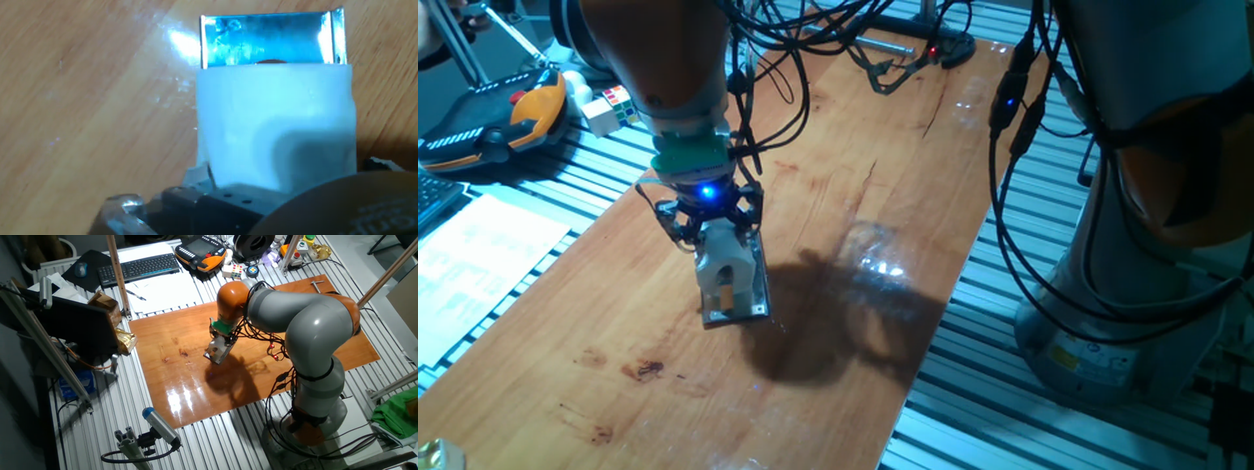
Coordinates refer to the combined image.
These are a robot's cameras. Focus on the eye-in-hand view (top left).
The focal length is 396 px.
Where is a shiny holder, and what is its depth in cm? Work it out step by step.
Pixel: (270, 38)
Opposite edges: (200, 40), (343, 34)
Size in the image = sqrt((343 - 200)^2 + (40 - 34)^2) = 143 px
True size ≈ 10.4 cm
Depth = focal length * true size / size in the image = 396 * 10.4 / 143 = 28.8 cm
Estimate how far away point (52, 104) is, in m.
0.298
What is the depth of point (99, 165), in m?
0.295
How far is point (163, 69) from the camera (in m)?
0.296
